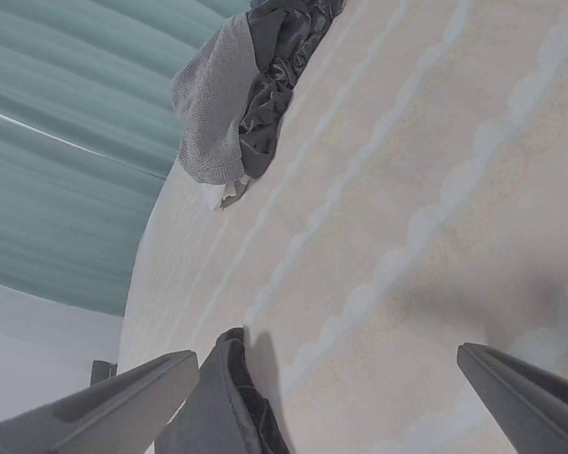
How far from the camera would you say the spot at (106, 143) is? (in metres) 1.503
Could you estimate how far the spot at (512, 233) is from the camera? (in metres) 0.094
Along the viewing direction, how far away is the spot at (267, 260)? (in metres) 0.259
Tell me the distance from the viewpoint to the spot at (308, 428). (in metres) 0.158
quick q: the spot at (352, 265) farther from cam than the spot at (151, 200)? no
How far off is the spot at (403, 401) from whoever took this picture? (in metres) 0.114
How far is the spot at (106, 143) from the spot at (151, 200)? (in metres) 0.469
